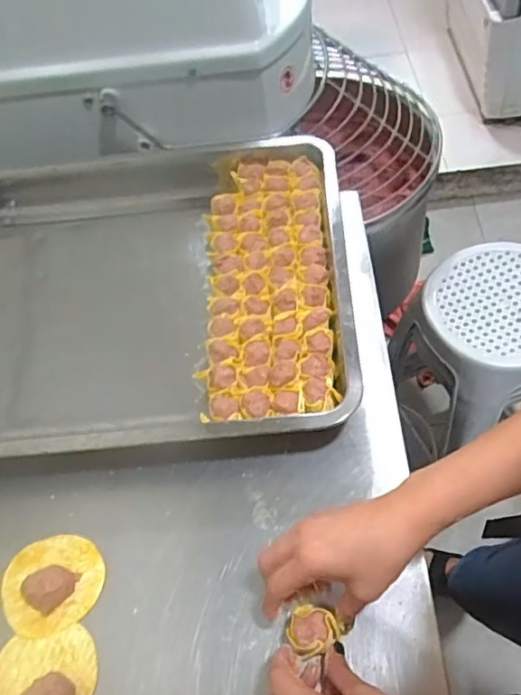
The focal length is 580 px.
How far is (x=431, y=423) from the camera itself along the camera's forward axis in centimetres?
136.5

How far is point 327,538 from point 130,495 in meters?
0.217

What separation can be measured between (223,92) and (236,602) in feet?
2.143

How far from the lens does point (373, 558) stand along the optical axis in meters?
0.368

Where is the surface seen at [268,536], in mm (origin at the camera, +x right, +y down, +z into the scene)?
(8, 163, 479)

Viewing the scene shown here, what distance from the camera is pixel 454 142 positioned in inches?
70.93

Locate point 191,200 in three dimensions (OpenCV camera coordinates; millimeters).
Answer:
(-81, -176, 756)

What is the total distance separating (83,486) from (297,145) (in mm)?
450

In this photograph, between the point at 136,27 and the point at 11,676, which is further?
the point at 136,27

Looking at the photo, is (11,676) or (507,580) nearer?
(11,676)

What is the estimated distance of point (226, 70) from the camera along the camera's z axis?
31.45 inches

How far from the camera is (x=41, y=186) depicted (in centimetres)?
76.1

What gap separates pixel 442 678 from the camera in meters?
0.390

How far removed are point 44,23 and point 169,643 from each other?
2.580 feet

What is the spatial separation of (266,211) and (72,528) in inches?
15.45

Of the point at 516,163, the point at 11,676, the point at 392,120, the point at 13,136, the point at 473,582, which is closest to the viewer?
the point at 11,676

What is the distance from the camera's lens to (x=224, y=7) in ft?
2.553

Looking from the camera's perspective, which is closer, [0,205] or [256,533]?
[256,533]

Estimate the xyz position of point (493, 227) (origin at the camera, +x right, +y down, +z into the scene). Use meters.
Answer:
(0.719, -0.361, 1.765)

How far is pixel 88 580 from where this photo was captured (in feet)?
1.566

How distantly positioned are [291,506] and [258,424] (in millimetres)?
78

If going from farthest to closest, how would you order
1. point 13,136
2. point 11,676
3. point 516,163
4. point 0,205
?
point 516,163, point 13,136, point 0,205, point 11,676

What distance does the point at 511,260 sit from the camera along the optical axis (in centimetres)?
101.2
